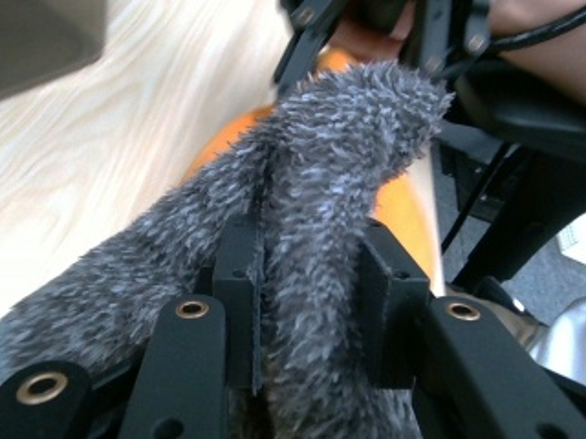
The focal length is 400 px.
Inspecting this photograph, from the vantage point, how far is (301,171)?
0.325 feet

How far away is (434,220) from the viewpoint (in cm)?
29.4

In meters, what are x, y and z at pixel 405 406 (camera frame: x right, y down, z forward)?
(0.025, 0.041, 0.089)

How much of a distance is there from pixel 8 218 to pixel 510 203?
0.47 metres

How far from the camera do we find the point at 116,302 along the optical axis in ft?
0.30

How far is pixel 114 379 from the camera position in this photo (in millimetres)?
63

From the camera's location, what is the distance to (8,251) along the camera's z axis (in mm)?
185

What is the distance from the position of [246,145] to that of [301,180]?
0.094 ft

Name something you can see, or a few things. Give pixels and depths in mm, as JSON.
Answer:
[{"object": "grey fuzzy cloth", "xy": [310, 227], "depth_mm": 93}]

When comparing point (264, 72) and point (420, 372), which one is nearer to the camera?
point (420, 372)

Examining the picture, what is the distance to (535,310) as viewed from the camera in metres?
1.19

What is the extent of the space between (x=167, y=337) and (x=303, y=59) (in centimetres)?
14.0

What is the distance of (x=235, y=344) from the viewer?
0.259 ft

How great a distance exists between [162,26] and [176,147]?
0.474ft

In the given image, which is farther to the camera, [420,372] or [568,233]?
[568,233]

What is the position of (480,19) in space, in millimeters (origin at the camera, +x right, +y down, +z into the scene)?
(81, -87, 178)

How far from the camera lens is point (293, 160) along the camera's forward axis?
0.334ft

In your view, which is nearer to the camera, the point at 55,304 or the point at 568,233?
the point at 55,304
